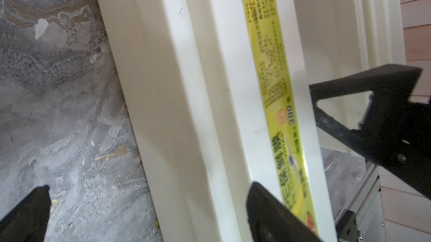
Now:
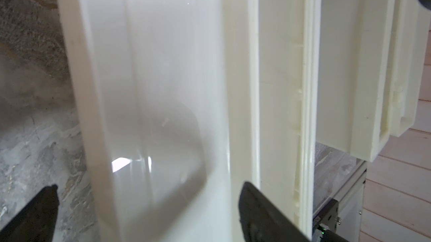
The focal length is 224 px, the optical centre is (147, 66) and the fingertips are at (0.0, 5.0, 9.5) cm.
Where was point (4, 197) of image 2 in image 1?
out of view
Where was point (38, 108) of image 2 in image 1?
[16, 125]
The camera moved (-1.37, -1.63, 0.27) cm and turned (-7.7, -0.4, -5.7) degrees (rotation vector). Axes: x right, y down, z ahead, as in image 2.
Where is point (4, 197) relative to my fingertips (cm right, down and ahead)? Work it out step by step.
Match in image 1: out of view, so can't triangulate
Estimated depth: about 12.5 cm
Right of the camera: about -8.0 cm
Down from the camera: about 6.8 cm
From the fingertips = (right, down, depth) - fingertips = (-8.0, 6.8, 12.5) - (0.0, 5.0, 9.5) = (-8.0, 1.8, 3.0) cm
Between the fingers? no
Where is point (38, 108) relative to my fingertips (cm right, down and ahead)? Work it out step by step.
Match in image 1: (16, 125)
Lens distortion: small
Without the rotation = (16, 125) rotated by (7.7, 0.4, 5.7) degrees = (17, 81)
Parallax in y = 81 - 108 = -27 px
Pixels from centre = 81 - 66 = 15 px
Depth = (focal length * move down - pixels from centre * move ahead) / parallax = (224 * (-1.63) - 15 * 0.27) / (-27) = (-365.12 - 4.05) / (-27) = -369.17 / (-27) = 13.7 cm
Right of the camera: about -6.6 cm
Down from the camera: about 2.4 cm
From the fingertips = (right, down, depth) - fingertips = (-6.6, 2.4, 13.7) - (0.0, 5.0, 9.5) = (-6.6, -2.6, 4.2) cm
Between the fingers? no
